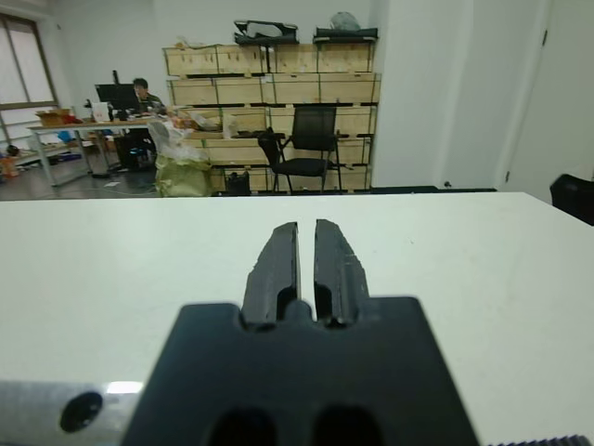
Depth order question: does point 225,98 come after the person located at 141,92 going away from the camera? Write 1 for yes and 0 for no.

0

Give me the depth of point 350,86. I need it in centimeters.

244.2 cm

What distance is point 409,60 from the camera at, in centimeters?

217.3 cm

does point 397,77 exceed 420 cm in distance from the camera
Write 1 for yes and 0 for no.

0

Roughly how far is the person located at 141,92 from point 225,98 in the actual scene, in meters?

1.421 m

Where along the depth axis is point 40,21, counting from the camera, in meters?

3.476 m

